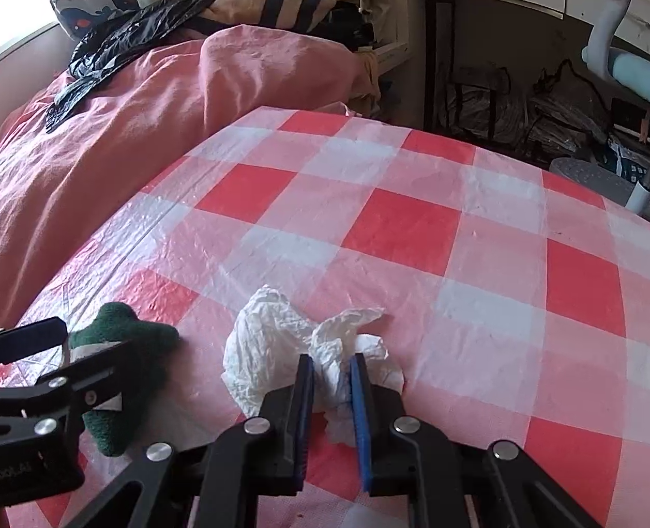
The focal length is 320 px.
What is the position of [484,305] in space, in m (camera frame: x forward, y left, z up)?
(0.134, -0.074, -0.018)

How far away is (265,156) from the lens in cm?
23.7

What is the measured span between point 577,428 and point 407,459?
8.9 cm

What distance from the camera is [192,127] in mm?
281

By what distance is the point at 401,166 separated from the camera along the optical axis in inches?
8.24

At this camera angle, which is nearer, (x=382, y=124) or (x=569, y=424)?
(x=569, y=424)

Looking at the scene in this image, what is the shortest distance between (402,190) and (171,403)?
6.83 inches

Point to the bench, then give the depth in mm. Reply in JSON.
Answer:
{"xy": [487, 262], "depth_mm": 149}

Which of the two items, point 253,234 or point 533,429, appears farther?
point 253,234

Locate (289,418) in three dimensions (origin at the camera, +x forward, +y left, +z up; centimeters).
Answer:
(8.3, 1.0, -4.4)

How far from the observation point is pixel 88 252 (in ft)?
0.630

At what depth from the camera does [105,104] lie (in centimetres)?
31.6

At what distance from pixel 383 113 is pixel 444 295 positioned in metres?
0.836

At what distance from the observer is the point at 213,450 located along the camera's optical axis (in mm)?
66

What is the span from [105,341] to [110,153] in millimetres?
207

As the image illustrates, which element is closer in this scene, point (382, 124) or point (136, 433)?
point (136, 433)

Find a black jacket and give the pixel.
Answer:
(124, 40)

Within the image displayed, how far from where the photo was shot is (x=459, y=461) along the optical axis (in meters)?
0.061

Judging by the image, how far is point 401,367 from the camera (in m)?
0.121
